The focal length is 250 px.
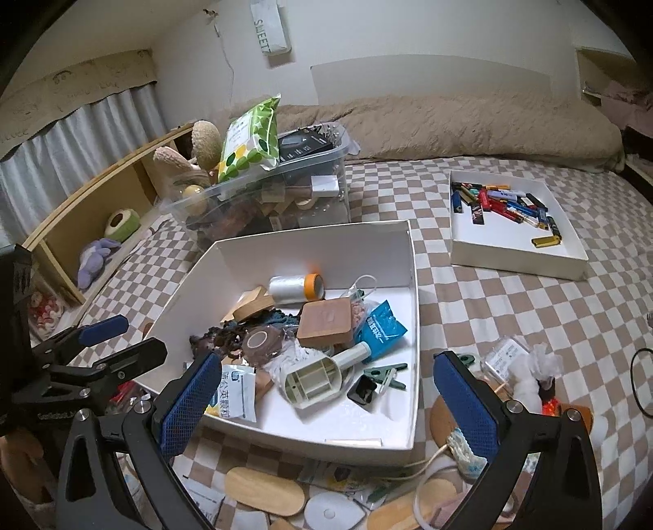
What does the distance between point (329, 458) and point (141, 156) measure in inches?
41.90

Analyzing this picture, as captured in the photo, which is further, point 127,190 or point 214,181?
point 127,190

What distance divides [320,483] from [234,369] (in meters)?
0.161

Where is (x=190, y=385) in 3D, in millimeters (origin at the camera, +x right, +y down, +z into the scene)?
(-52, 40, 79)

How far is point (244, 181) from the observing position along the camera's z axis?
14.38 inches

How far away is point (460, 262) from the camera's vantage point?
1.254 ft

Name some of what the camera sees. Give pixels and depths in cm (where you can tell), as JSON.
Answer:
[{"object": "oval wooden lid", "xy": [265, 491], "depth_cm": 18.2}, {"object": "clear plastic bin", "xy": [286, 184]}, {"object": "wooden shelf", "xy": [82, 228]}, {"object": "white plastic holder", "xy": [314, 381], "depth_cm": 25.4}, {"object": "white box", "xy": [310, 245], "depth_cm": 35.9}]

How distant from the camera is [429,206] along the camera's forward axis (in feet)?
1.736

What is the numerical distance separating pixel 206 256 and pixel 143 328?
0.251 meters

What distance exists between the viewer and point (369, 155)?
78.2 cm

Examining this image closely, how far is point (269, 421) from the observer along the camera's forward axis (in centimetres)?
26.4

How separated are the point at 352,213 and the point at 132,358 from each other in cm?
53.0

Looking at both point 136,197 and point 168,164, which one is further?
point 136,197

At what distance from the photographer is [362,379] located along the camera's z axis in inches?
10.00

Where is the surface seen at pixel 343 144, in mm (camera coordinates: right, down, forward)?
(23, -221, 368)

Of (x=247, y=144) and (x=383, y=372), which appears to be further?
(x=247, y=144)

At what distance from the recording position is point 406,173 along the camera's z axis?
0.681 m

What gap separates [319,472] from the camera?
0.203 meters
